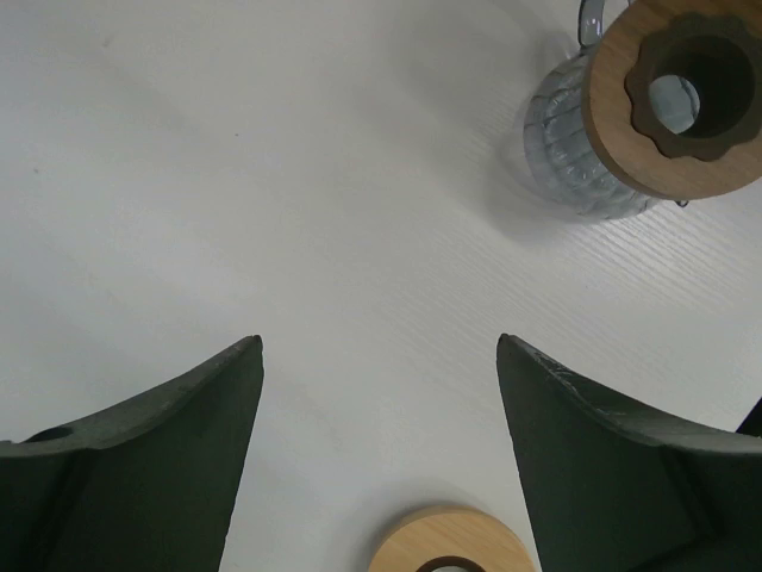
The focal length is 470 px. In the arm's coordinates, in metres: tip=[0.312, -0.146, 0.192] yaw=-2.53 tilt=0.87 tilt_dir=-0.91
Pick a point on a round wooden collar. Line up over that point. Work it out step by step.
Round wooden collar: pixel (441, 536)
Going straight down, the gripper lands at: (396, 310)
Error right in the image ~ 0.030 m
Error up in the image ~ -0.151 m
Image right, in the arm's axes = (cos(yaw), sin(yaw)) = (cos(-2.53), sin(-2.53)) = (-0.819, -0.574)
Image up, in the arm's axes = (-sin(yaw), cos(yaw)) = (0.574, -0.819)
Move = error right * image right + error up * image up = 0.030 * (-0.819, -0.574) + (-0.151) * (0.574, -0.819) = (-0.111, 0.106) m
Goal = tip + move = (0.312, -0.146) + (-0.111, 0.106) = (0.201, -0.040) m
Length of the move = sqrt((-0.111)**2 + 0.106**2) = 0.153 m
Already lined up (within 0.02 m)? 0.153 >= 0.02, so no
